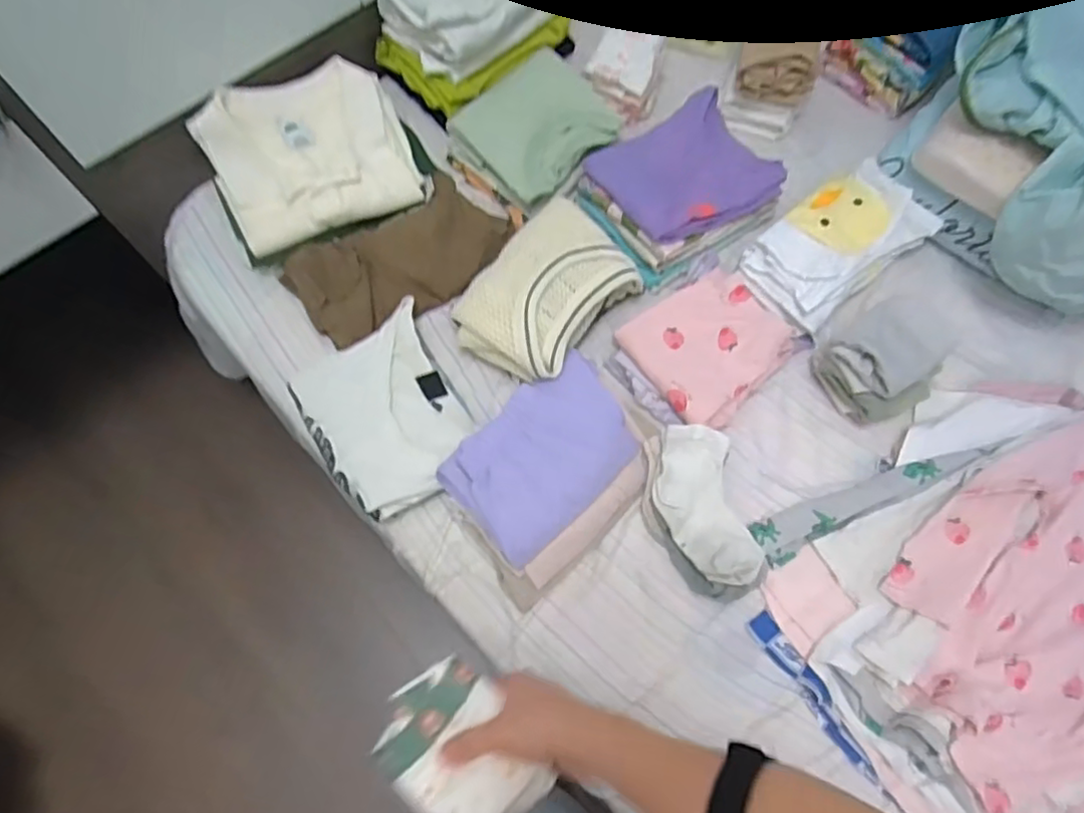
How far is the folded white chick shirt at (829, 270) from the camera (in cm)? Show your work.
Opposite edges: (767, 303), (904, 185)
Physical span ~ 21.9 cm
Apparent span = sqrt((904 - 767)**2 + (303 - 185)**2) = 181 px
Focal length ~ 670 px
Depth = focal length * physical span / apparent span = 670 * 21.9 / 181 = 81.1 cm
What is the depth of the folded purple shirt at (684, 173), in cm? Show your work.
Opposite edges: (649, 238), (781, 161)
Physical span ~ 19.2 cm
Apparent span = sqrt((781 - 649)**2 + (238 - 161)**2) = 153 px
Depth = focal length * physical span / apparent span = 670 * 19.2 / 153 = 84.1 cm
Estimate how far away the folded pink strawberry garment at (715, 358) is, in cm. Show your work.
Opposite edges: (752, 292), (656, 388)
Physical span ~ 16.1 cm
Apparent span = sqrt((752 - 656)**2 + (388 - 292)**2) = 136 px
Depth = focal length * physical span / apparent span = 670 * 16.1 / 136 = 79.3 cm
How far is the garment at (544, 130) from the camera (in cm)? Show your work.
Opposite edges: (483, 178), (591, 83)
Physical span ~ 18.5 cm
Apparent span = sqrt((591 - 483)**2 + (178 - 83)**2) = 144 px
Depth = focal length * physical span / apparent span = 670 * 18.5 / 144 = 86.1 cm
